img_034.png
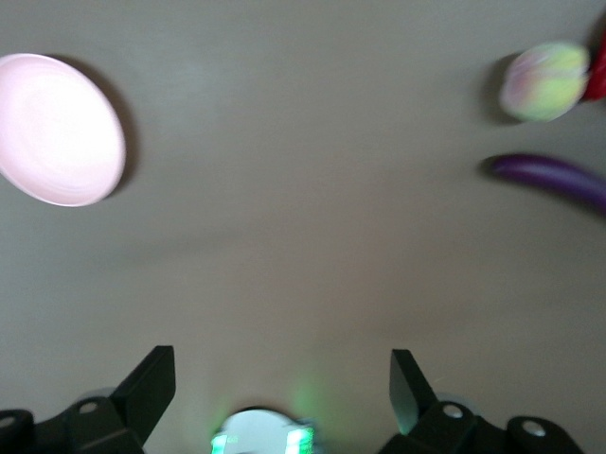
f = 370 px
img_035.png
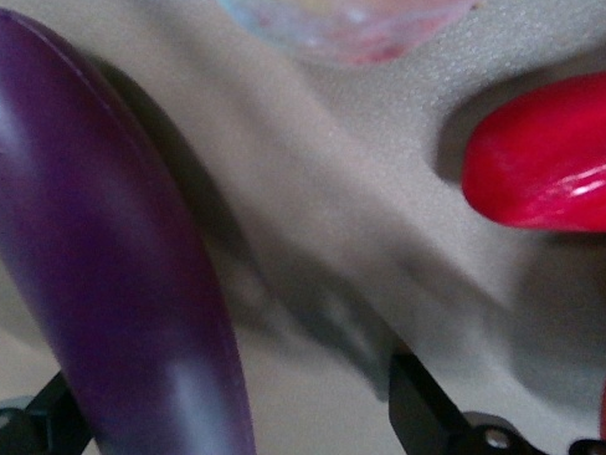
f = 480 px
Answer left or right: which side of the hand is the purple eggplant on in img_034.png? right
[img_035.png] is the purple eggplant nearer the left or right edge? left
